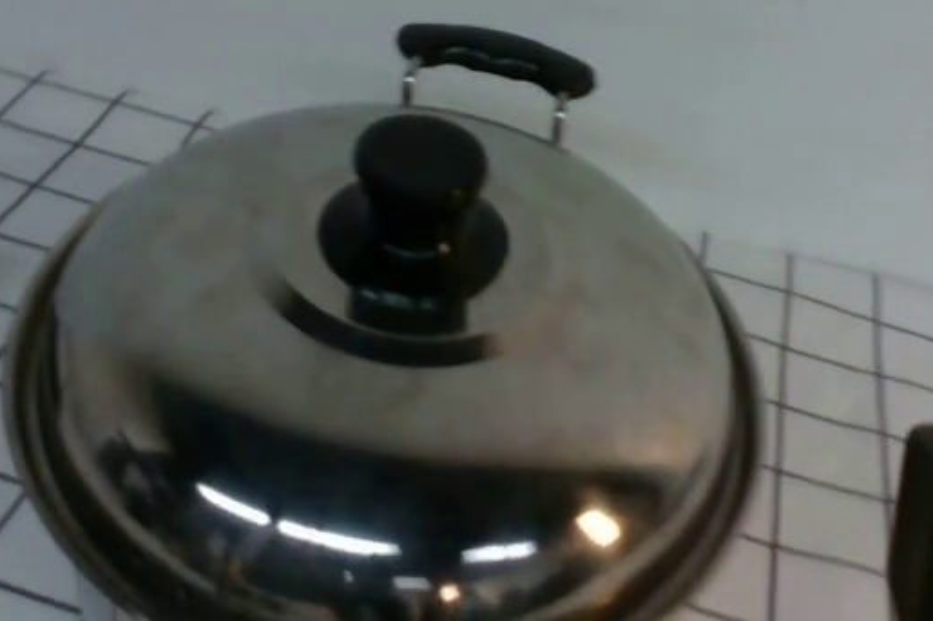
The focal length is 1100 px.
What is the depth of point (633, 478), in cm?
29.2
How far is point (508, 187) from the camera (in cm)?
36.4
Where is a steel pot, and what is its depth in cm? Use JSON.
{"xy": [432, 381], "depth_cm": 29.0}
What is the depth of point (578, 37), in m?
0.536
